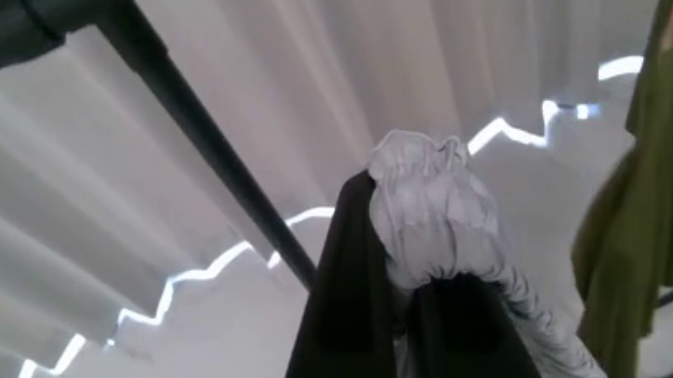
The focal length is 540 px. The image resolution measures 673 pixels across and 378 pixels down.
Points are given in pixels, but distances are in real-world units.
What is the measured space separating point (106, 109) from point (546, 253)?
105.3 centimetres

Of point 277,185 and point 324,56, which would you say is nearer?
point 324,56

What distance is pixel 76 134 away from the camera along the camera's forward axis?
1.12m

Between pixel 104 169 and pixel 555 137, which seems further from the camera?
pixel 555 137

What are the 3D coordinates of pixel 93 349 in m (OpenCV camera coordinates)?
(-0.700, 0.462, 1.529)

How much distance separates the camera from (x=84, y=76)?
1.04 meters

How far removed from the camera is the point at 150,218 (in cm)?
137.0

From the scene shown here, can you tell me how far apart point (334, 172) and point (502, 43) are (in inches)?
21.31

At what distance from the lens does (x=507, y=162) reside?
1475 mm

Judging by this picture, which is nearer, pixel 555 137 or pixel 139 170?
pixel 139 170

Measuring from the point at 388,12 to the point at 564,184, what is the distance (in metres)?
0.65

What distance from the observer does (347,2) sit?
111.2 centimetres

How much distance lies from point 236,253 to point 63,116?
63.9cm

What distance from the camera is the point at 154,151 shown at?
122.0 centimetres

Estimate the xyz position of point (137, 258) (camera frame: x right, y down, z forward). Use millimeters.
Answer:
(-543, 190, 1462)

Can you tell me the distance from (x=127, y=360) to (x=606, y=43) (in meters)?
1.58

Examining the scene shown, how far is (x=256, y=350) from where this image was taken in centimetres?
137.8

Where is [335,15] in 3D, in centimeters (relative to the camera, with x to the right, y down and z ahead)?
(-0.1, -36.1, 112.6)

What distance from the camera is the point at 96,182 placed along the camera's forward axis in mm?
1228

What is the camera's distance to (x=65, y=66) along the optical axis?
1.01m

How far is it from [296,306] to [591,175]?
841 mm
